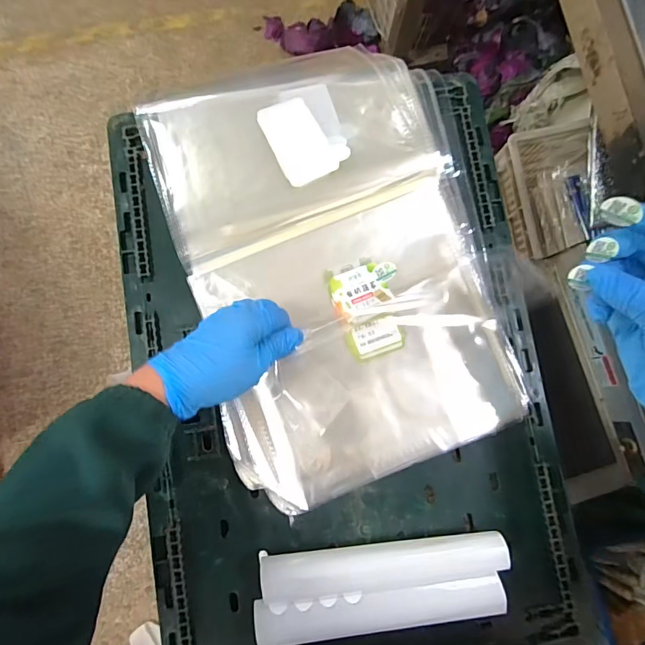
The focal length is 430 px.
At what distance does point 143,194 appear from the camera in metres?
0.442

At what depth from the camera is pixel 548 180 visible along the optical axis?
1.133 meters

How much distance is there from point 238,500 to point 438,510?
0.621 ft

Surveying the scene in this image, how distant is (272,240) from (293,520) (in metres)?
0.268

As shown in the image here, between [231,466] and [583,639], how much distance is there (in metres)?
0.361

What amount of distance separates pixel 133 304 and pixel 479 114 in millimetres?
413

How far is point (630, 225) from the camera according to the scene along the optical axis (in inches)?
10.95

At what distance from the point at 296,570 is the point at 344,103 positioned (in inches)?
17.60

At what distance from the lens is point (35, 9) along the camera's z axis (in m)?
1.403

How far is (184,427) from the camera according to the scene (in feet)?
1.349

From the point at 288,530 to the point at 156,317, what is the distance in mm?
241

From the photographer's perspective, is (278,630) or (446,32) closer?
(278,630)

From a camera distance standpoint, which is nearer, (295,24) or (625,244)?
(625,244)

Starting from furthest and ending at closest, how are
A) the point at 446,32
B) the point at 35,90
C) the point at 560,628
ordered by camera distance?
the point at 35,90 > the point at 446,32 > the point at 560,628

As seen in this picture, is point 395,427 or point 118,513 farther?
point 395,427

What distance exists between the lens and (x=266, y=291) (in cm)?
41.8

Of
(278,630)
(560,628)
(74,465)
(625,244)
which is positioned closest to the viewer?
(74,465)

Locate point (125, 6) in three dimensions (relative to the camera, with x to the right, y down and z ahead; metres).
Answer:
(-0.641, -1.026, 1.427)

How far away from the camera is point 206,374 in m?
0.307

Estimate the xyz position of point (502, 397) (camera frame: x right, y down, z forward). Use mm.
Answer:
(174, 72, 410)

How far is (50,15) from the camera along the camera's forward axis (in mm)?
1405

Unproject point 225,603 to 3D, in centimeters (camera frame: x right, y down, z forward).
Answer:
(-8.9, 25.9, 39.1)

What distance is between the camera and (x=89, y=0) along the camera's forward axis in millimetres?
1425
